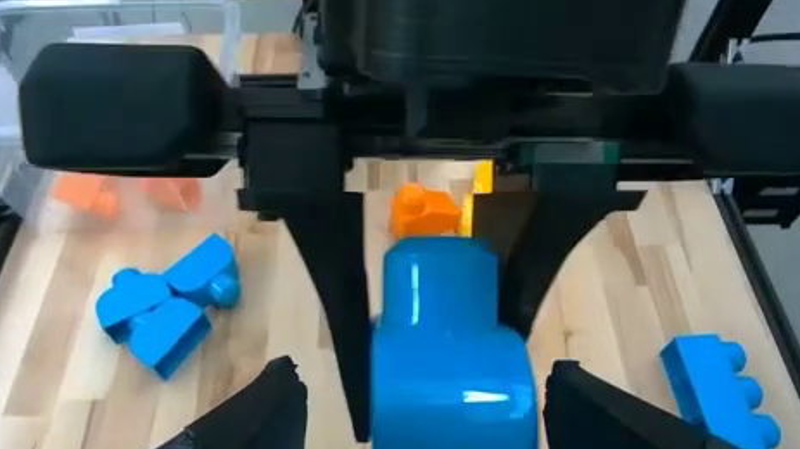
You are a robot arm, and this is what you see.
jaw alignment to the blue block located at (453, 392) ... right 0.005 m, down 0.001 m
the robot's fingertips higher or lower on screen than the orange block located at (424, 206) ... lower
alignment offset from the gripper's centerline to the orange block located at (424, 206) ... right 0.033 m, down 0.054 m
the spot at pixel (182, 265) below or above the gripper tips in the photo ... above
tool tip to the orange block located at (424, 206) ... 0.431 m
